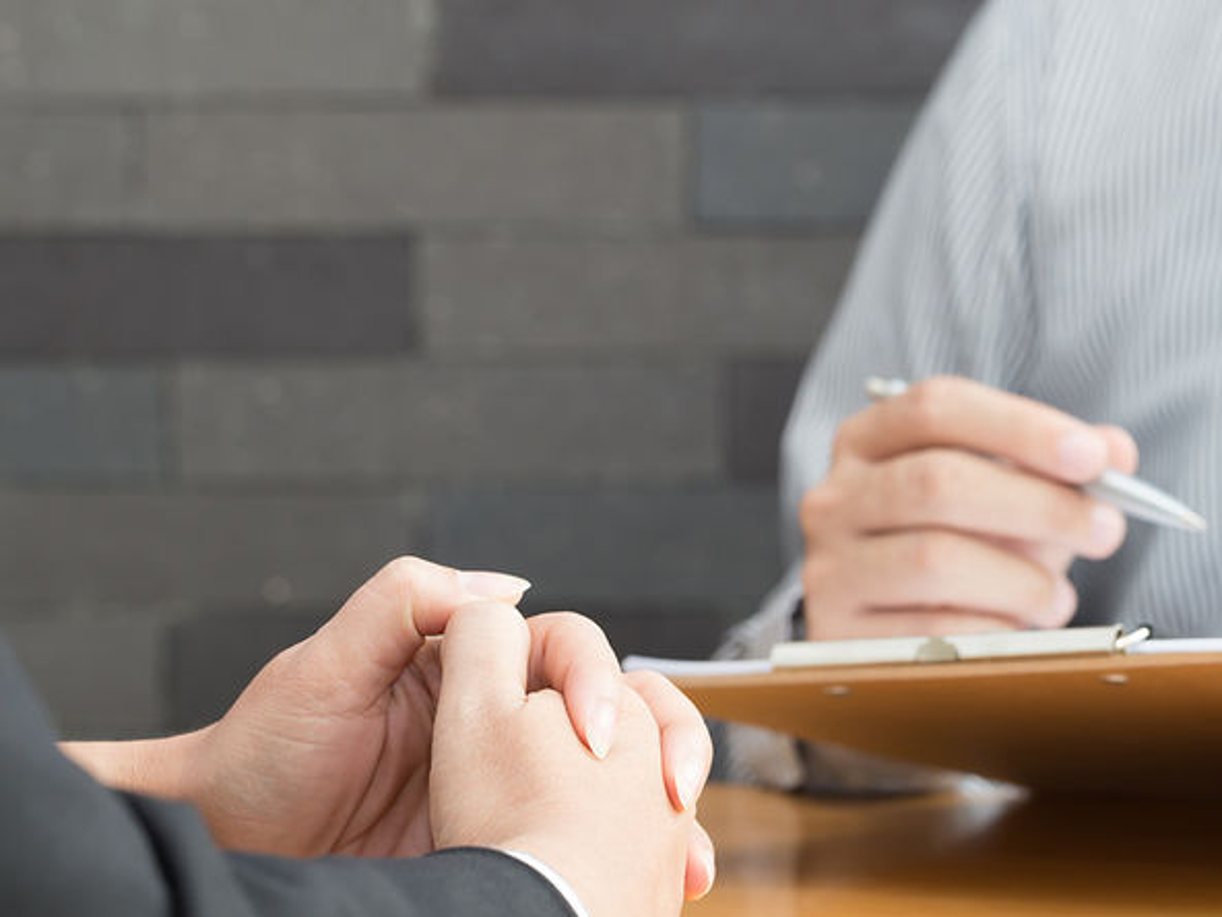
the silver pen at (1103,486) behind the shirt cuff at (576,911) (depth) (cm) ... 34
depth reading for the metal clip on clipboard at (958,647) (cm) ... 79
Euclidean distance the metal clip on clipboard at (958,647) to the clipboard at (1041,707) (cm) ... 4
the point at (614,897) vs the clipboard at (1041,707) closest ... point at (614,897)
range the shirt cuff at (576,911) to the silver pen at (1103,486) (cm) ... 40
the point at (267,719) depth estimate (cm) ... 75
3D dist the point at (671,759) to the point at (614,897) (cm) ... 6
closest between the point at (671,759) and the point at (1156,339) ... point at (671,759)
